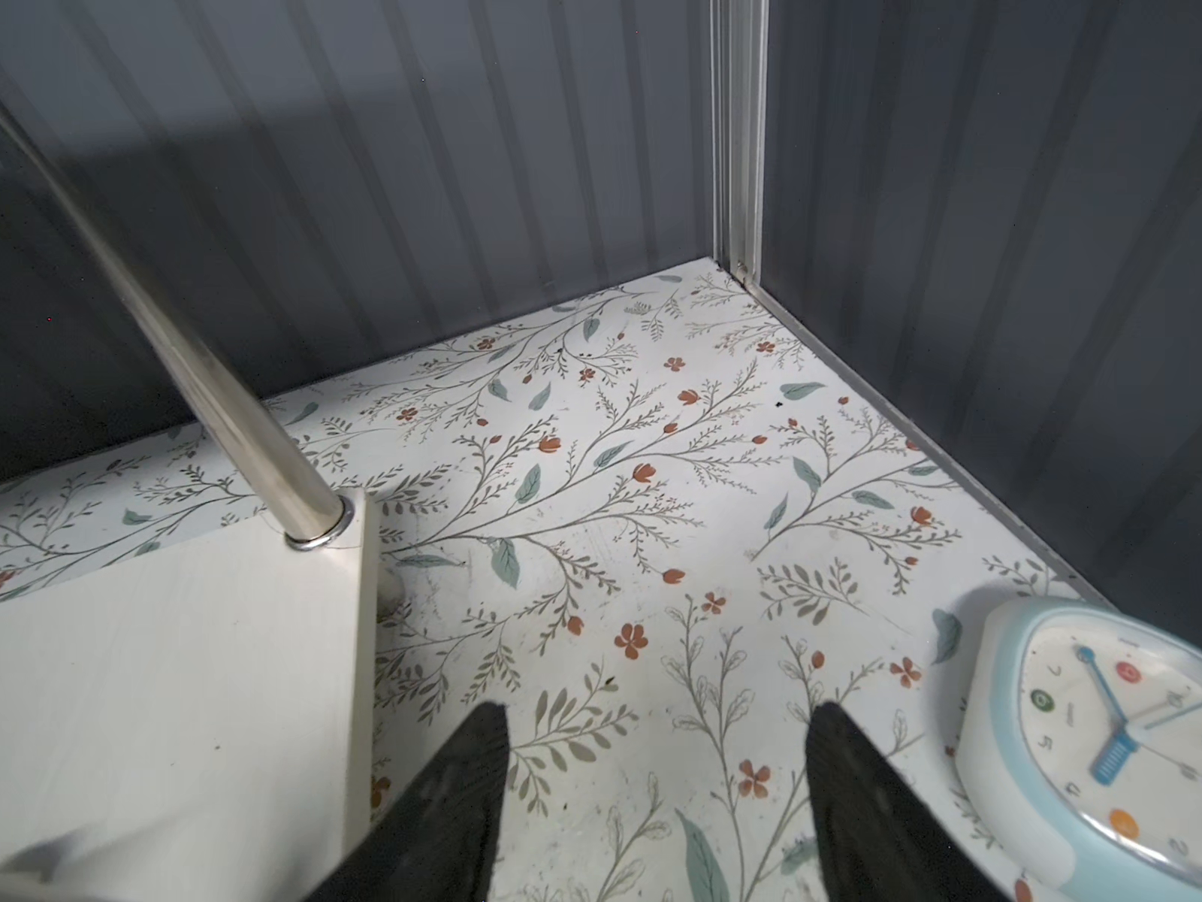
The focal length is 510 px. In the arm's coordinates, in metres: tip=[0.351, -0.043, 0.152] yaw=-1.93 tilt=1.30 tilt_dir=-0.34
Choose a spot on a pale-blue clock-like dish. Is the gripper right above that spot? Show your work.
Pale-blue clock-like dish: at (1128, 762)
Spot straight below the gripper: (688, 881)
Offset right in the picture ≈ 0.157 m
Offset up in the picture ≈ 0.023 m
Picture right, in the arm's axes = (cos(yaw), sin(yaw)) = (cos(-1.93), sin(-1.93)) = (-0.352, -0.936)
Picture up, in the arm's axes = (-sin(yaw), cos(yaw)) = (0.936, -0.352)
Move = offset right × picture right + offset up × picture up = 0.157 × (-0.352, -0.936) + 0.023 × (0.936, -0.352) = (-0.034, -0.155) m
New position = tip + move = (0.351, -0.043) + (-0.034, -0.155) = (0.317, -0.198) m
Distance to move = √((-0.034)² + (-0.155)²) = 0.159 m
Lined up (within 0.02 m)? 0.159 ≥ 0.02, so no
